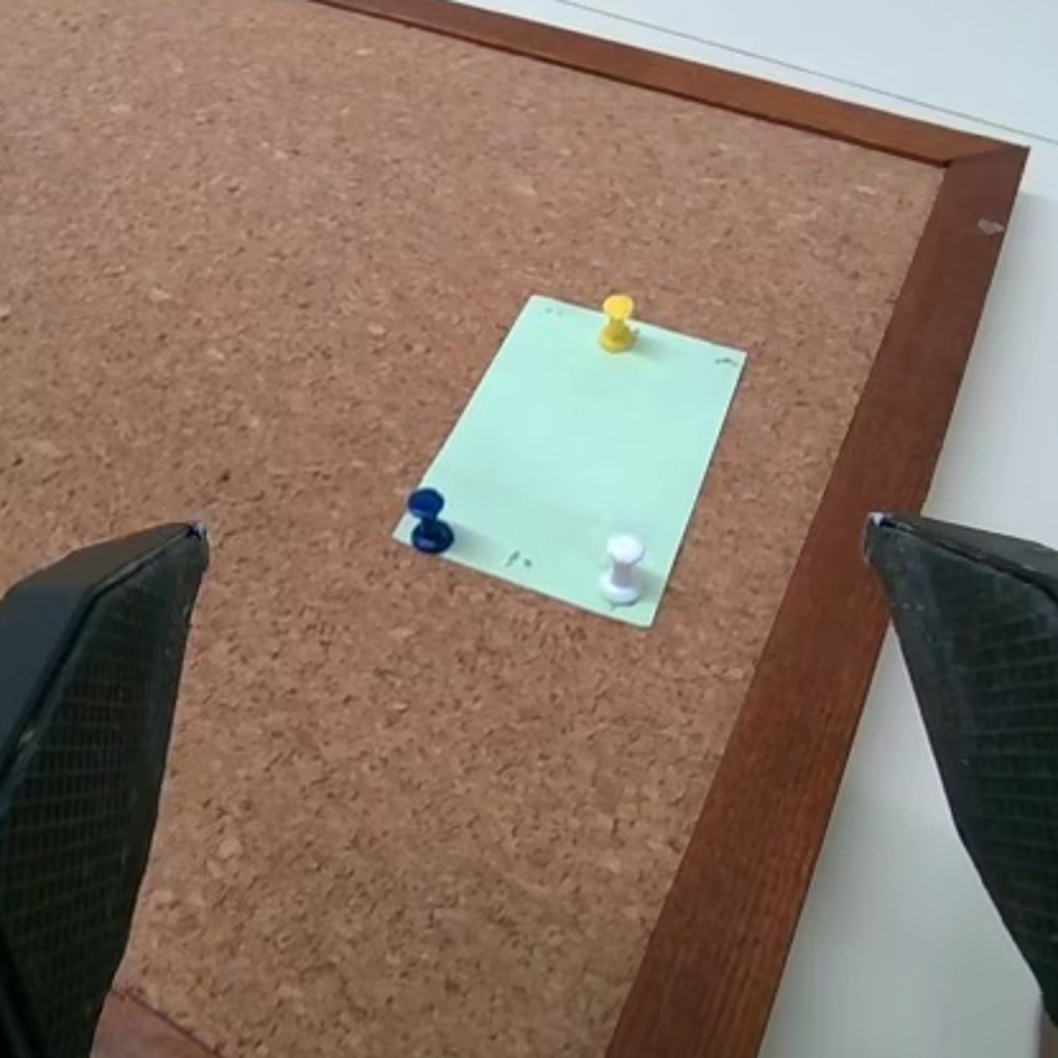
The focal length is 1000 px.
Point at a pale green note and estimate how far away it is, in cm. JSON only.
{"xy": [579, 447], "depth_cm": 20.3}
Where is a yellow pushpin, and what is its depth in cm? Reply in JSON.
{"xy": [618, 332], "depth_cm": 21.8}
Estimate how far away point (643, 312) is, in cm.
22.9
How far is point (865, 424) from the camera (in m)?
0.20
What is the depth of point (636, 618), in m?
0.18
